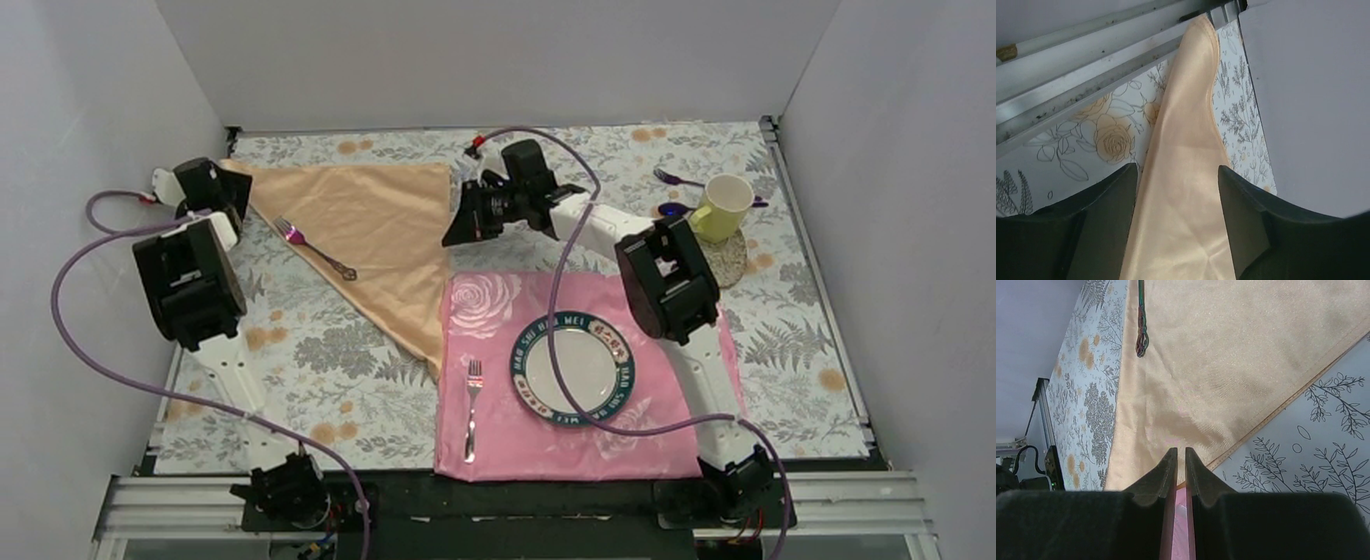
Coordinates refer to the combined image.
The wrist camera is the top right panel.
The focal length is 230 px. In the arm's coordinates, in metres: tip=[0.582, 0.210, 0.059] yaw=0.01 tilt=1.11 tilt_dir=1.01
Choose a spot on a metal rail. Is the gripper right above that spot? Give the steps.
Metal rail: at (1084, 70)
Going straight down, the gripper lands at: (1144, 165)
Gap right in the picture ≈ -0.037 m
Gap up in the picture ≈ 0.066 m
Picture right, in the arm's axes = (cos(yaw), sin(yaw)) = (cos(0.01), sin(0.01)) = (1.000, 0.010)
Picture up, in the arm's axes = (-sin(yaw), cos(yaw)) = (-0.010, 1.000)
Move = gap right * picture right + gap up * picture up = -0.037 * (1.000, 0.010) + 0.066 * (-0.010, 1.000) = (-0.038, 0.066) m
New position = tip + move = (0.582, 0.210) + (-0.038, 0.066) = (0.544, 0.276) m
Length of the move = sqrt((-0.038)^2 + 0.066^2) = 0.076 m
Lined up (within 0.02 m)? 0.076 >= 0.02, so no
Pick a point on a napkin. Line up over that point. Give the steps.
Napkin: at (1183, 145)
Going straight down, the gripper lands at: (1144, 165)
Gap right in the picture ≈ 0.041 m
Gap up in the picture ≈ 0.014 m
Picture right, in the arm's axes = (cos(yaw), sin(yaw)) = (cos(0.01), sin(0.01)) = (1.000, 0.010)
Picture up, in the arm's axes = (-sin(yaw), cos(yaw)) = (-0.010, 1.000)
Move = gap right * picture right + gap up * picture up = 0.041 * (1.000, 0.010) + 0.014 * (-0.010, 1.000) = (0.041, 0.014) m
New position = tip + move = (0.582, 0.210) + (0.041, 0.014) = (0.623, 0.224) m
Length of the move = sqrt(0.041^2 + 0.014^2) = 0.043 m
Lined up to begin with (within 0.02 m)? 0.043 >= 0.02, so no
